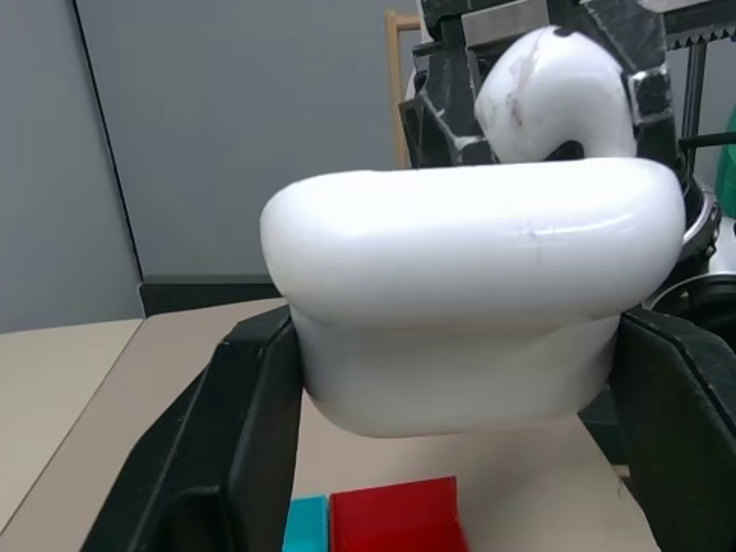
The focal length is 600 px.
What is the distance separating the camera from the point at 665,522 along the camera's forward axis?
7.3cm

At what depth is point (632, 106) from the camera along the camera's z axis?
9.1cm

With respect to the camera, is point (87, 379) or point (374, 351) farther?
point (87, 379)

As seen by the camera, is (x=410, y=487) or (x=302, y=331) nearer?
(x=302, y=331)

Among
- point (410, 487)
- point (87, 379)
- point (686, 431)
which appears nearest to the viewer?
point (686, 431)

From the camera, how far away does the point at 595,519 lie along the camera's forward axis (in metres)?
0.316

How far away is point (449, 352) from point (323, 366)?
19 millimetres

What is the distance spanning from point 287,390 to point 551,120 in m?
0.057

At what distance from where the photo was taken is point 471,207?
7.2 cm

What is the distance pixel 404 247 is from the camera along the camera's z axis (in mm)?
71

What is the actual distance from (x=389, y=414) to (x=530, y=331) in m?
0.025

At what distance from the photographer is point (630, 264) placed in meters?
0.070

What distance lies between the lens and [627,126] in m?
0.090

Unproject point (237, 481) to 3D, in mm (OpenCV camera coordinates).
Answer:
(-13, 21, 61)

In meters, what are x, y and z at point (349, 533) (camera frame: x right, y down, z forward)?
(-0.010, 0.146, 0.332)

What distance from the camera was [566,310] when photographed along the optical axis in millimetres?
73

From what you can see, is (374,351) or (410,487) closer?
(374,351)

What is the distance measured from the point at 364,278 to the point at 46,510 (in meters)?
0.440

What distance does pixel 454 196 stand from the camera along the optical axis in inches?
2.87

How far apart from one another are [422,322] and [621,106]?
4.7cm

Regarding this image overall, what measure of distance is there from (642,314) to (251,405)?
59 millimetres

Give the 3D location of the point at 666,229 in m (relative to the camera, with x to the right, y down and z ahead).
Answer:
(0.037, -0.006, 0.071)

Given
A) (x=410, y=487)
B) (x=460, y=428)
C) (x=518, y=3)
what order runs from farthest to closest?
(x=410, y=487), (x=518, y=3), (x=460, y=428)
